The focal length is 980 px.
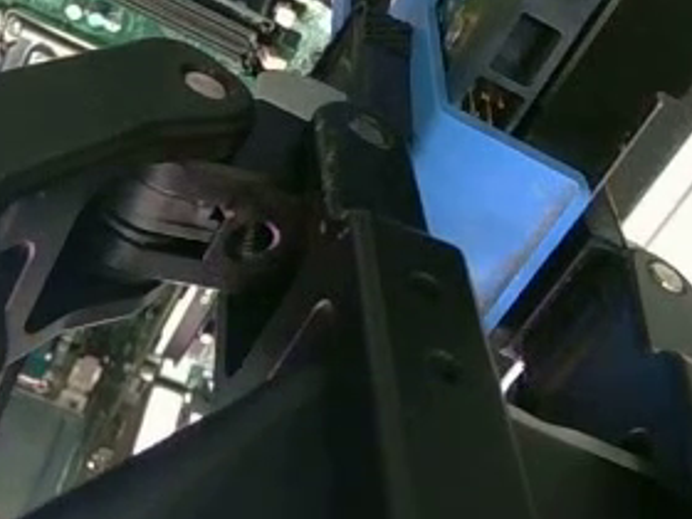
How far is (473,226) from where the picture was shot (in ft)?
0.429

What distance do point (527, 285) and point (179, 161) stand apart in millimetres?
55

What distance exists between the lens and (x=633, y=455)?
98mm

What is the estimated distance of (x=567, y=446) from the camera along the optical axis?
0.094 m

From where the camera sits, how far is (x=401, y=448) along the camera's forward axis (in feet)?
0.241

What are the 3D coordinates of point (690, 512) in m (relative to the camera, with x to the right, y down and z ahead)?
(0.030, 0.022, 0.085)

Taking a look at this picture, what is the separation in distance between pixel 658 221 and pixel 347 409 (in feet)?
1.359

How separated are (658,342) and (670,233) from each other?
1.235 feet

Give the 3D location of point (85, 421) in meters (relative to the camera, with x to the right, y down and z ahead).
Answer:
(-0.119, 0.073, 0.465)

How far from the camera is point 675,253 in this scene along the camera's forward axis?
0.475 metres

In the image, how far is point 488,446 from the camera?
78 mm

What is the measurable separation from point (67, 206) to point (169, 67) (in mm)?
23

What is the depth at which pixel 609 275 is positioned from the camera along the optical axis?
0.428 ft

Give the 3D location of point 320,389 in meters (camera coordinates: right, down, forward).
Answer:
(-0.002, 0.011, 0.087)

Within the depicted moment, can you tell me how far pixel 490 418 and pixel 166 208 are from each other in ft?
0.159

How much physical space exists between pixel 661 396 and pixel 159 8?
0.328 metres

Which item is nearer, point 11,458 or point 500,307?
point 500,307

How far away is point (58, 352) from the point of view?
47.6 centimetres

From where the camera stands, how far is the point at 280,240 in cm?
11.8
